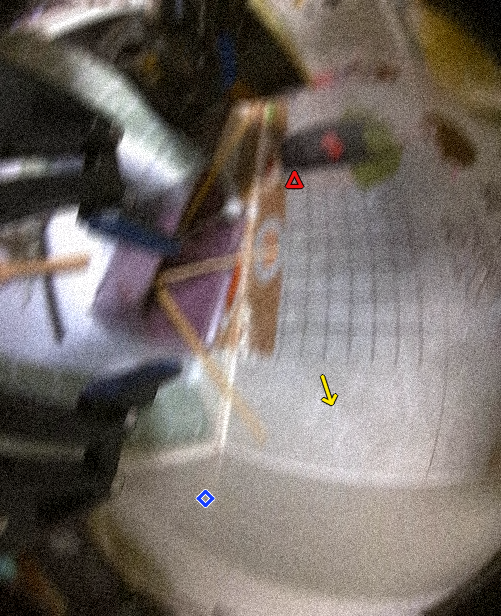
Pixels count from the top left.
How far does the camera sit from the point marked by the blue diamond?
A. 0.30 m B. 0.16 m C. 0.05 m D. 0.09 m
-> B. 0.16 m
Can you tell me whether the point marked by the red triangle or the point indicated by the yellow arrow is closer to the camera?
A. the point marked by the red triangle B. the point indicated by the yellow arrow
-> B. the point indicated by the yellow arrow
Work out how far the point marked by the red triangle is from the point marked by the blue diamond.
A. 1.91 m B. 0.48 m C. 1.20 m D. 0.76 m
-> B. 0.48 m
